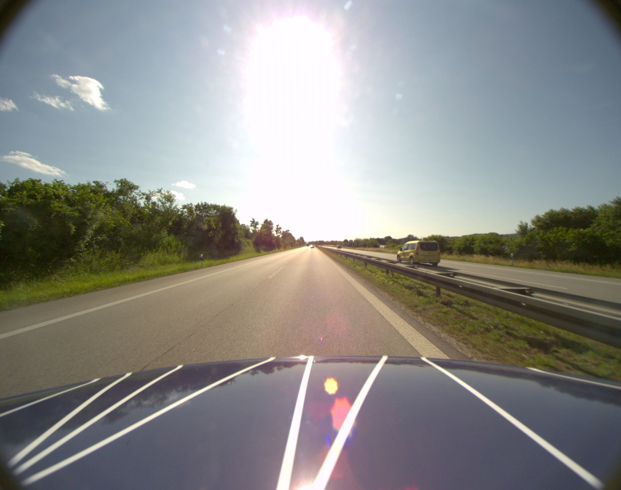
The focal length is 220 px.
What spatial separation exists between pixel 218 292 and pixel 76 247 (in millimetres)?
9480

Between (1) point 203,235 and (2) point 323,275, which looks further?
(1) point 203,235

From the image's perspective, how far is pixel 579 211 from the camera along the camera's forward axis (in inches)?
2771

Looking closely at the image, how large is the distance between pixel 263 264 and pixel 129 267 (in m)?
9.41

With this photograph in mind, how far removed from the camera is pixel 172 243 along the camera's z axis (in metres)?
20.2

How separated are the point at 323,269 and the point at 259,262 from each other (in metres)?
9.21

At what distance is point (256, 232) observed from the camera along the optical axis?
169 ft

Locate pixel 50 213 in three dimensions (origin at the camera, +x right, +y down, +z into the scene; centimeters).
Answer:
(-1213, -158, 1012)

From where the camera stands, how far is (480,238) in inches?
1379

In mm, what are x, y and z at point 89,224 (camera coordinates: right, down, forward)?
(-12045, -1262, 11827)

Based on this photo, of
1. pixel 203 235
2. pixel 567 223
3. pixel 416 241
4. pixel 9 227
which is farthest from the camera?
pixel 567 223

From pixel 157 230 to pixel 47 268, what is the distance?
43.8 feet

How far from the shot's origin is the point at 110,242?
14.1 m

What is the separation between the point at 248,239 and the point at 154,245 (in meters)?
27.8

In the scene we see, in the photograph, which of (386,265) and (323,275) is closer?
(386,265)

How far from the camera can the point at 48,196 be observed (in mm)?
11056

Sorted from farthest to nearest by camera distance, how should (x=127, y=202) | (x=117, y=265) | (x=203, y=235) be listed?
(x=203, y=235) > (x=127, y=202) > (x=117, y=265)

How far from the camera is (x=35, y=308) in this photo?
6.68 metres

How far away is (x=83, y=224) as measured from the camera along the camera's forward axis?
11531 mm

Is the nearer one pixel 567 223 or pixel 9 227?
pixel 9 227

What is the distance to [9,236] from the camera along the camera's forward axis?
8.89 meters

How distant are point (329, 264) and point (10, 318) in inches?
582

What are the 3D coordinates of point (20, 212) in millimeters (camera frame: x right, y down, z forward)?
(-12895, -1533, 9665)
